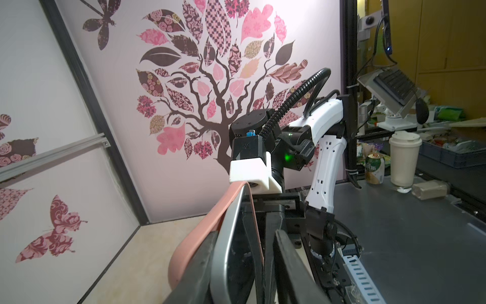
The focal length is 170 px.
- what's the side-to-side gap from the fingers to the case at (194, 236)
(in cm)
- Left 2.5 cm
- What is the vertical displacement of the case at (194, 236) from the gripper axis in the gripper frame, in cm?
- Up 1.1 cm
